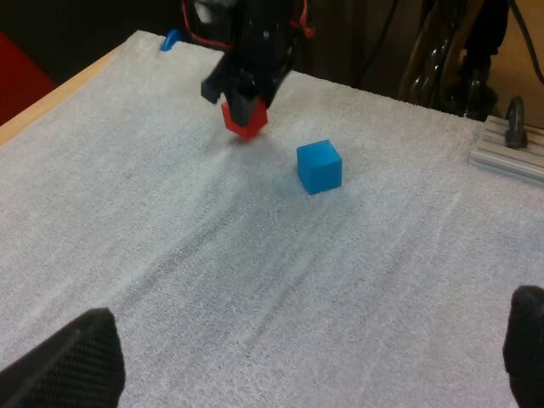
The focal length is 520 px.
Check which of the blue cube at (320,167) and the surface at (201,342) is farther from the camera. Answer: Farther: the blue cube at (320,167)
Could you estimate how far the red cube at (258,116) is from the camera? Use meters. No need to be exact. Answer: Depth: 0.63 m.
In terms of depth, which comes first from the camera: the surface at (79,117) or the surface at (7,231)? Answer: The surface at (7,231) is closer to the camera.
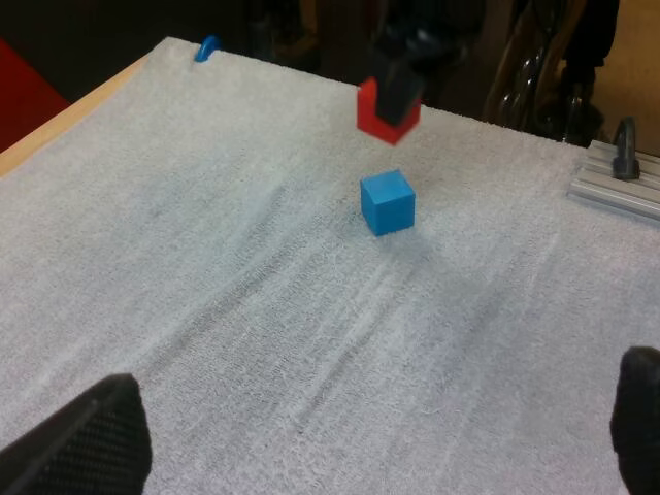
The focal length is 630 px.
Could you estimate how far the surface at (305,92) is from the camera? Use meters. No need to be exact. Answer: Depth: 0.77 m.
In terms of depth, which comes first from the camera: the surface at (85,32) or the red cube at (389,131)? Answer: The red cube at (389,131) is closer to the camera.
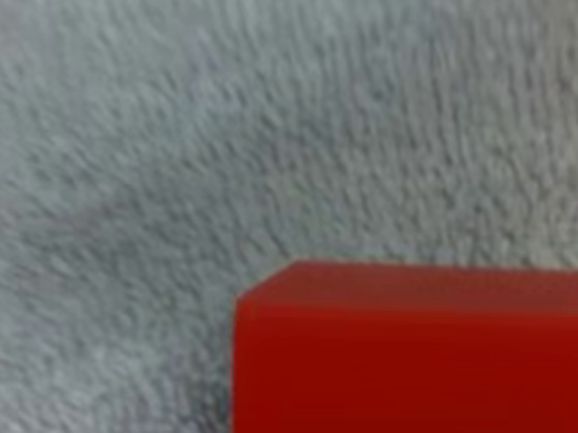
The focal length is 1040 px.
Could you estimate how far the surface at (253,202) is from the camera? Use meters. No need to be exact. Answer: Depth: 0.16 m.
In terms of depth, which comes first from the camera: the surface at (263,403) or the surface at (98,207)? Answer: The surface at (263,403) is closer to the camera.
